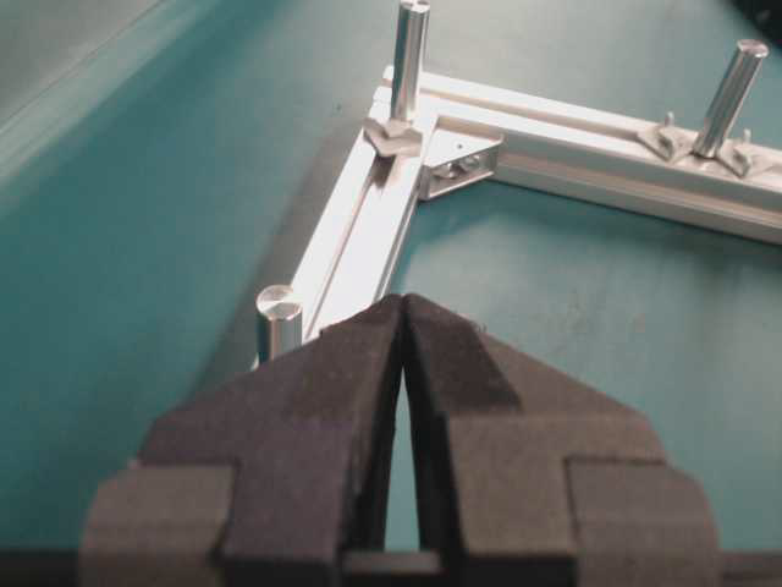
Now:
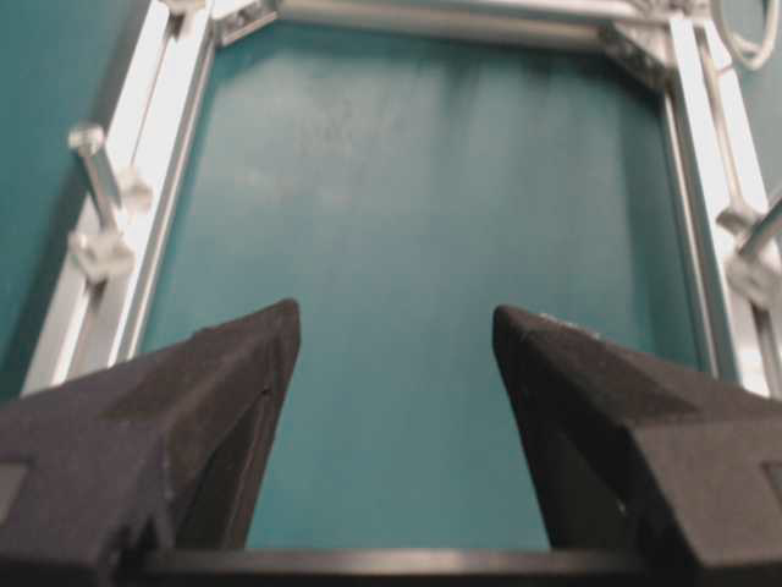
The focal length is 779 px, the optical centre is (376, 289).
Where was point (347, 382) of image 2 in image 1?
out of view
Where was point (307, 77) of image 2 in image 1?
[524, 251]
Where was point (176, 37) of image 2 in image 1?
[380, 185]
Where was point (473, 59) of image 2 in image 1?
[731, 252]
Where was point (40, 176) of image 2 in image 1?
[192, 331]
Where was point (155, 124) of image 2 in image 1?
[347, 286]
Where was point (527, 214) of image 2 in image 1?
out of view
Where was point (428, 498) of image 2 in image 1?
out of view
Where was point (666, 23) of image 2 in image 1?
out of view
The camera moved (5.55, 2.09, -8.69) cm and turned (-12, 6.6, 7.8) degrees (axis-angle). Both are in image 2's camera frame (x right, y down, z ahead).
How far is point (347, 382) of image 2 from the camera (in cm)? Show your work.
In image 1: out of view, so can't triangulate
Estimated depth ~ 32.9 cm
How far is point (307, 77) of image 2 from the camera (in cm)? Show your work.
In image 1: (524, 251)
Lens distortion: small
Corrected for the turn = (524, 251) rotated by (12, -6.6, -7.8) degrees = (418, 71)
Disparity in x = 418 - 307 = 111 px
Pixels from centre = 418 - 376 = 42 px
Depth = (focal length * move right - pixels from centre * move ahead) / disparity = (779 * 5.55 - 42 * (-8.69)) / 111 = (4323.45 - (-364.98)) / 111 = 4688.43 / 111 = 42.2 cm
